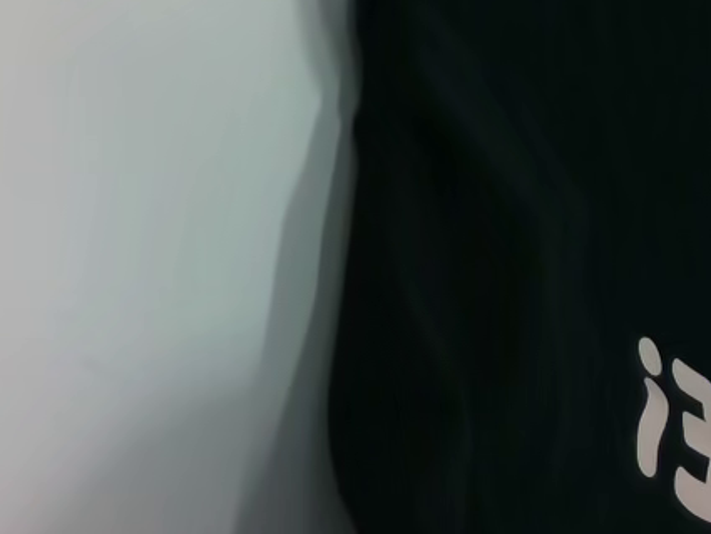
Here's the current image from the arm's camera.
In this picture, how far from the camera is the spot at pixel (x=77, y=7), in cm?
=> 21
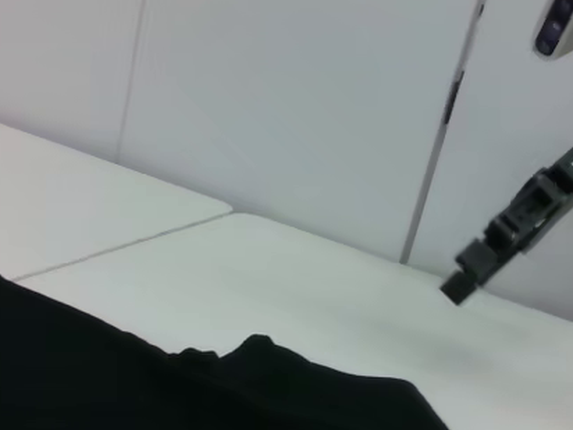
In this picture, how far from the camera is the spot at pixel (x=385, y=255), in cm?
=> 95
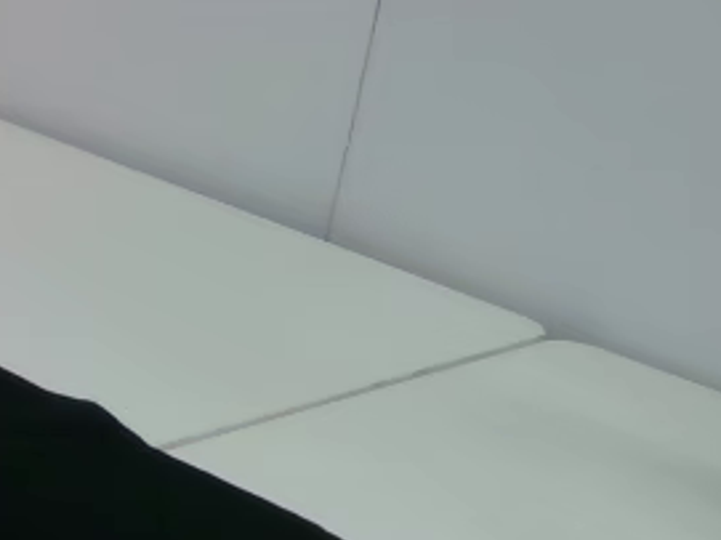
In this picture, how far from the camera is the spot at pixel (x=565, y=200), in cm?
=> 101
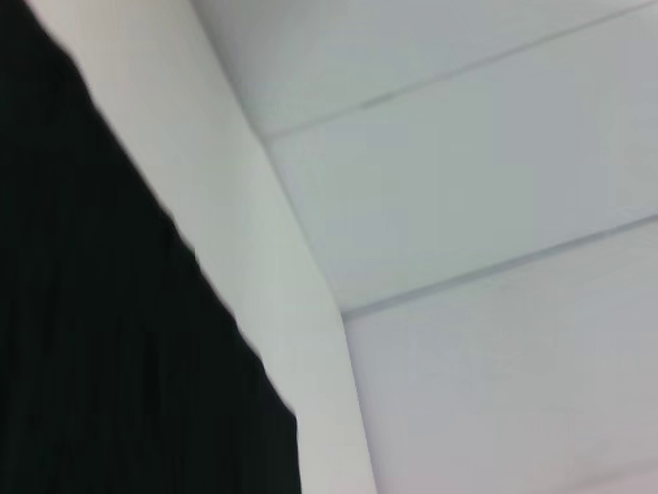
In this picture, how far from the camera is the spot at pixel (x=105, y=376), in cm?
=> 40
